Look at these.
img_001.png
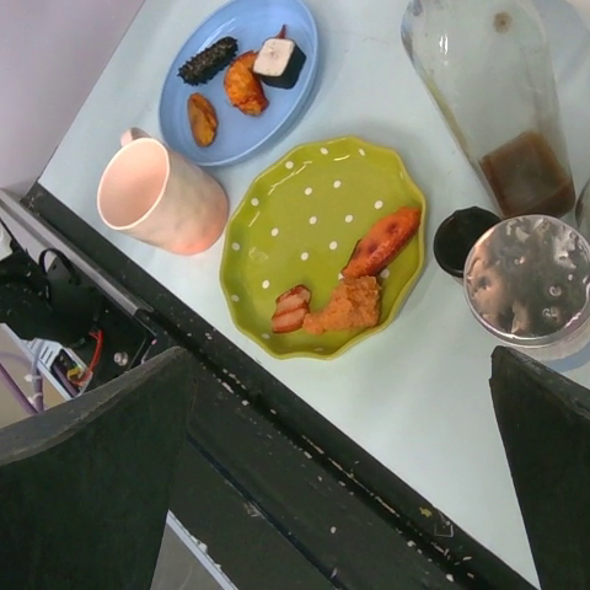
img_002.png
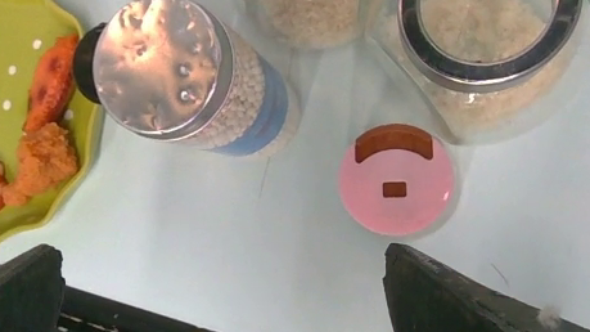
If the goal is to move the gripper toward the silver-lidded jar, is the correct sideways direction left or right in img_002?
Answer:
left
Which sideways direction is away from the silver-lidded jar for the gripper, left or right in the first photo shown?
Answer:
left
